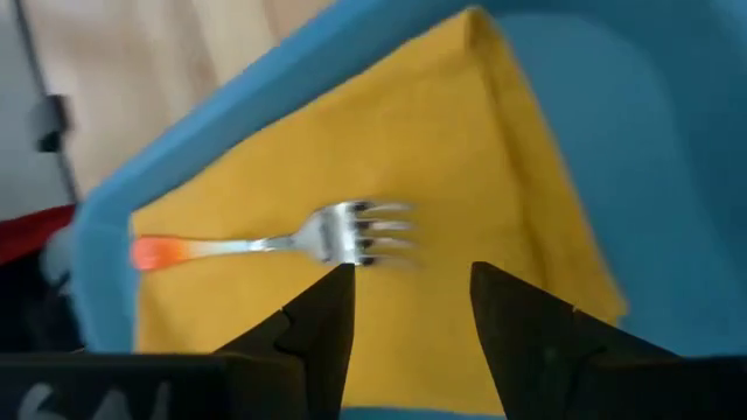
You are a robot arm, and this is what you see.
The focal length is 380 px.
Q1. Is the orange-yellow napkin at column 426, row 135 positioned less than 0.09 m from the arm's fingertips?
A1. Yes.

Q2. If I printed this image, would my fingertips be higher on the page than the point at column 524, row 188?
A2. No.

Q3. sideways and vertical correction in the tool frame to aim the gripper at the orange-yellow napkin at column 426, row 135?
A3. Right by 0.004 m, up by 0.038 m.

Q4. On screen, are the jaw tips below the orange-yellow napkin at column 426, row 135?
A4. Yes.

